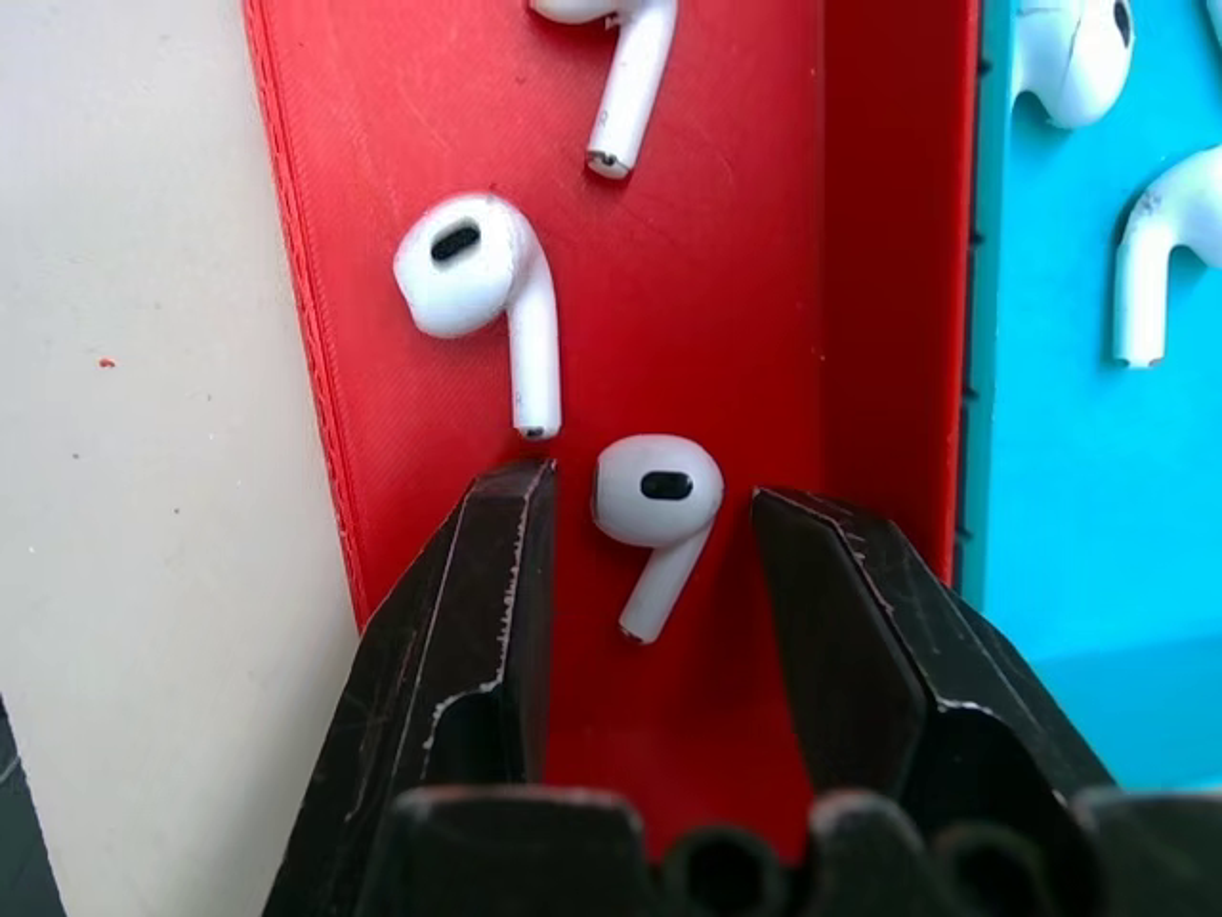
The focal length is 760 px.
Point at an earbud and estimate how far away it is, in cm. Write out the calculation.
Position in the image: (468, 262)
Opposite edges: (443, 204), (542, 438)
Apparent span = sqrt((542 - 443)^2 + (438 - 204)^2) = 254 px
Real span ≈ 3.0 cm
Distance = focal length * real span / apparent span = 760 * 3.0 / 254 = 9.0 cm
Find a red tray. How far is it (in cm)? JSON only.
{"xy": [760, 306], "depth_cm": 10.2}
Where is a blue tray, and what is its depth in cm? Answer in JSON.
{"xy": [1093, 457], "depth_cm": 11.5}
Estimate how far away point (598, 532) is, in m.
0.105
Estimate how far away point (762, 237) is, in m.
0.100
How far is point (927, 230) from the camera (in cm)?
8.1
